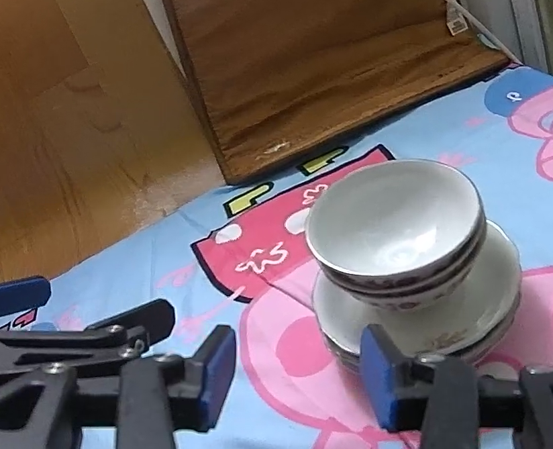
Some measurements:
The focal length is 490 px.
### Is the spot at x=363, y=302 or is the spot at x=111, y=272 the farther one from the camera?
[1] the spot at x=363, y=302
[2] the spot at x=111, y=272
[2] the spot at x=111, y=272

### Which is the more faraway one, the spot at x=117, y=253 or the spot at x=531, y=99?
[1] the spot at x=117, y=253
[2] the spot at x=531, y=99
[1] the spot at x=117, y=253

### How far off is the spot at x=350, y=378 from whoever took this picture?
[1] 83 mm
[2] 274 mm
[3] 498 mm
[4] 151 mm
[2] 274 mm

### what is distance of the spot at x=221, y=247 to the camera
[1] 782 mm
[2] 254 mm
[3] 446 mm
[3] 446 mm

